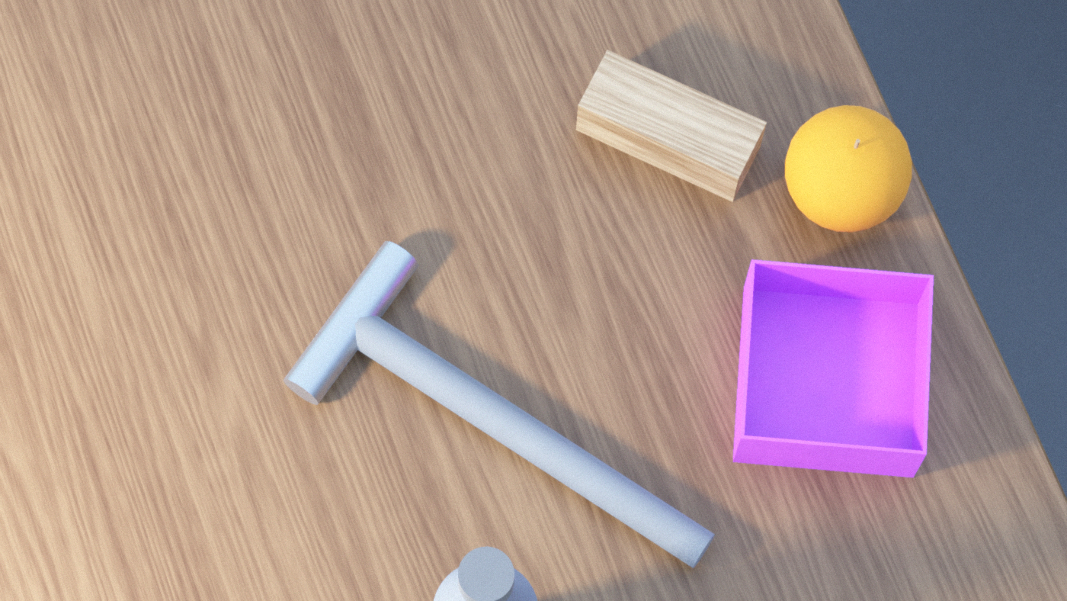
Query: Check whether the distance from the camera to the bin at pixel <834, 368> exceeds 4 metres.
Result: No
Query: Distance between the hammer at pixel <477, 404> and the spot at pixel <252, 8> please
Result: 0.32 metres
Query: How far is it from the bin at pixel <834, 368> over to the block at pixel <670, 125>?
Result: 0.19 metres
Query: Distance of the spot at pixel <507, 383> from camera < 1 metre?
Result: No
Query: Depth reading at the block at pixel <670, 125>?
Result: 1.77 metres
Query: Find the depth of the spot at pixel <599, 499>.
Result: 1.71 metres
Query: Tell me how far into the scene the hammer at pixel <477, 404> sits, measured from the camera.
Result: 1.72 metres
